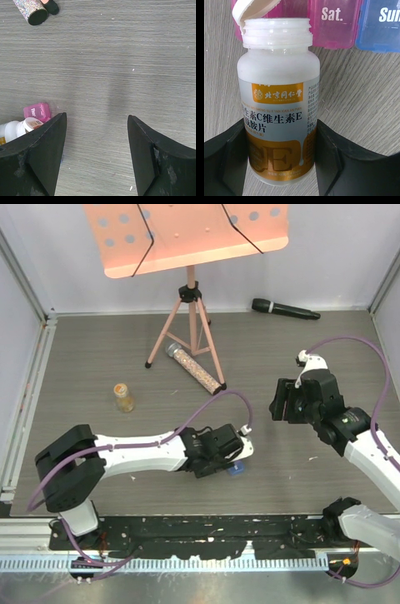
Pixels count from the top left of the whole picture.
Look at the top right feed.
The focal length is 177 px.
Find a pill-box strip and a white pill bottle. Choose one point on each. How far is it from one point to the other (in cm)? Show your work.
Pill-box strip: pixel (335, 30), depth ≈ 10.5 cm
White pill bottle: pixel (278, 81), depth ≈ 8.7 cm
Offset in the image plane ≈ 4.7 cm
Depth offset = 10.5 − 8.7 = 1.8 cm
Straight-line distance = √(offset in the image plane² + depth offset²) = √(4.7² + 1.8²) = 5.0 cm
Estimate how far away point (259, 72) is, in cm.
8.8
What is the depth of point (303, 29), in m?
0.088
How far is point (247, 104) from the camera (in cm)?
9.9
